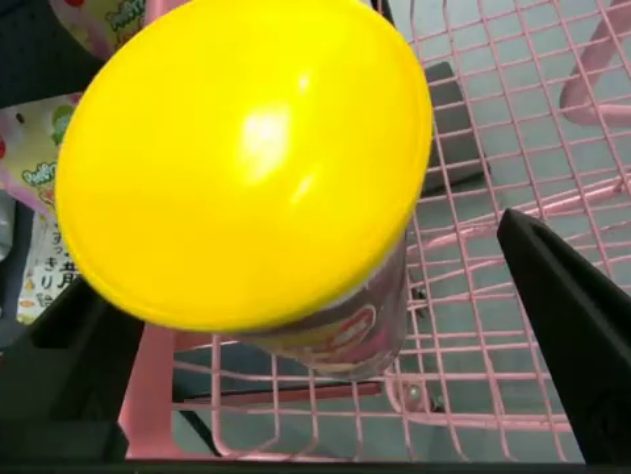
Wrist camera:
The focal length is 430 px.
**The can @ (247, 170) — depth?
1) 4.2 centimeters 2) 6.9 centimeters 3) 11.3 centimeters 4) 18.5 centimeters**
2

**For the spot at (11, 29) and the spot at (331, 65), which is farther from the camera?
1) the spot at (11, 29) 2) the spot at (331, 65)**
1

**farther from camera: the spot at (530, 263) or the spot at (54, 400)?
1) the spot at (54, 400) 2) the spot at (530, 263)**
2

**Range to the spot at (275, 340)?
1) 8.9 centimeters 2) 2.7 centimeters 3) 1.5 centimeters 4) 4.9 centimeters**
1

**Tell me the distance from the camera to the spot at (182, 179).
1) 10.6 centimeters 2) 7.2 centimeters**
2

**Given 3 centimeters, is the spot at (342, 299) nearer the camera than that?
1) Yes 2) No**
2

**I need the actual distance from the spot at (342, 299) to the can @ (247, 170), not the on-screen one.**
2.6 centimeters

